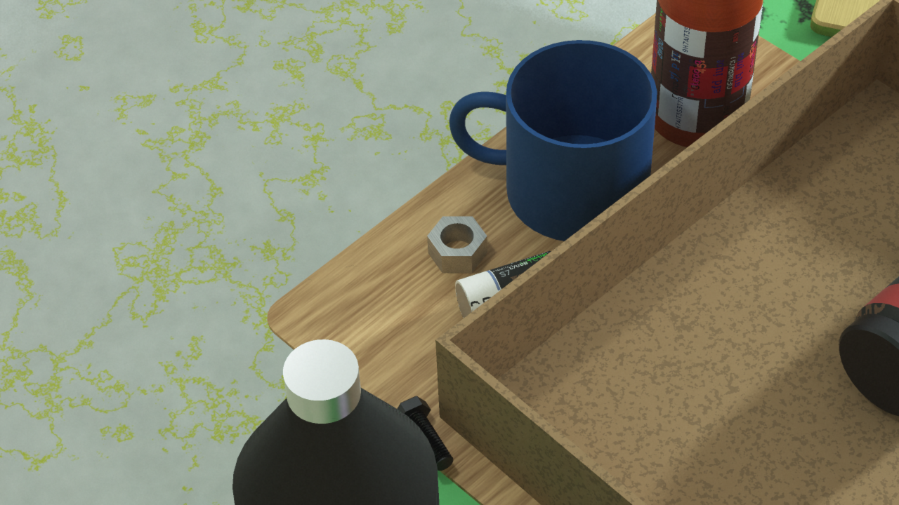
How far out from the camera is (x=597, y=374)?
1.13 meters

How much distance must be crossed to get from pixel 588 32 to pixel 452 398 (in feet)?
4.50

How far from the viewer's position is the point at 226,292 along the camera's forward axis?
2152mm

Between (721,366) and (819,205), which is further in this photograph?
(819,205)

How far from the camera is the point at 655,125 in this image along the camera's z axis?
1257 millimetres

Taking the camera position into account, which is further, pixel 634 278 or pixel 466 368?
pixel 634 278

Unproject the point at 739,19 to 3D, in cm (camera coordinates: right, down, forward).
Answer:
(17.6, -14.1, 116.5)

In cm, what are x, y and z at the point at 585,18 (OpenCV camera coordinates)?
(17.1, -29.5, 241.9)

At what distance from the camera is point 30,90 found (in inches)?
93.03

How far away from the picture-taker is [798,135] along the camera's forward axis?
1.24m

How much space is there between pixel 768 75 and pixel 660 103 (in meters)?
0.10

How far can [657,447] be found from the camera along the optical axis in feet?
3.60

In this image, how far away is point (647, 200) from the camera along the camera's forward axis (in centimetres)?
113.8

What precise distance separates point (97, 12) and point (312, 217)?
1.499 feet

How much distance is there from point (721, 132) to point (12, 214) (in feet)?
4.17

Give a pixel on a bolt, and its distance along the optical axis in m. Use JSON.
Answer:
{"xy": [421, 419], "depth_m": 1.101}

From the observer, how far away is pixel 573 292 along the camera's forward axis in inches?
44.79
